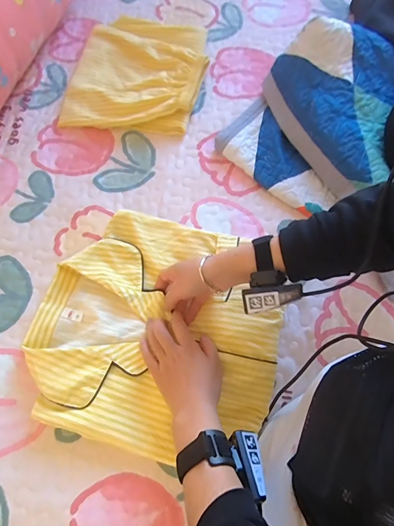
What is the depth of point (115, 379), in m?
0.470
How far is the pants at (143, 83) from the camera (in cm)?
67.4
